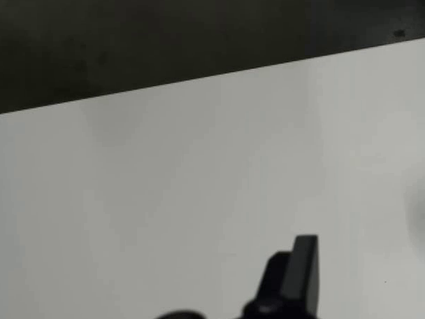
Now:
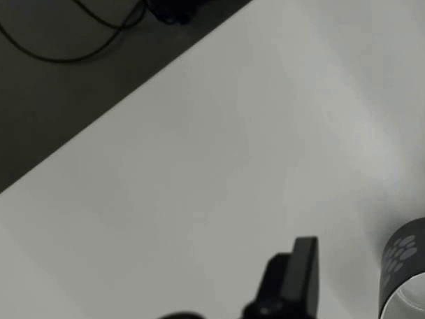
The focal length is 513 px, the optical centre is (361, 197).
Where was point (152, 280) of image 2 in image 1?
[303, 160]
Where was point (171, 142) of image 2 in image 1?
[358, 88]
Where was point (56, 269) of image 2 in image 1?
[249, 128]
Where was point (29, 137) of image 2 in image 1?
[170, 8]
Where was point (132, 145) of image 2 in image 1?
[335, 79]
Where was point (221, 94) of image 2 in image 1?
[401, 76]
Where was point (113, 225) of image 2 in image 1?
[298, 118]
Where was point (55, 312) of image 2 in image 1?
[234, 152]
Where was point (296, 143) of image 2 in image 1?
out of view
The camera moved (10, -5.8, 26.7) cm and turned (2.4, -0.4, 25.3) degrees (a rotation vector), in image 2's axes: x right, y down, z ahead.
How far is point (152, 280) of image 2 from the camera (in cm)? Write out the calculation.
Match in image 1: (303, 160)
Lens distortion: small
With the camera's turn undone = (303, 160) rotated by (-2.4, 0.4, -25.3) degrees = (301, 208)
Shift in x = 301 - 152 = 149 px
Pixels from centre = 301 - 361 = -60 px
Depth = (focal length * move right - pixels from centre * move ahead) / shift = (513 * 10 - (-60) * 26.7) / 149 = (5130 - (-1602)) / 149 = 6732 / 149 = 45.2 cm
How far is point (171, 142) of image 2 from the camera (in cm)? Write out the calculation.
Match in image 1: (358, 88)
Lens distortion: small
With the camera's turn undone = (358, 88) rotated by (-2.4, 0.4, -25.3) degrees = (320, 120)
Shift in x = 320 - 171 = 149 px
Pixels from centre = 320 - 361 = -41 px
Depth = (focal length * move right - pixels from centre * move ahead) / shift = (513 * 10 - (-41) * 26.7) / 149 = (5130 - (-1094.7)) / 149 = 6224.7 / 149 = 41.8 cm
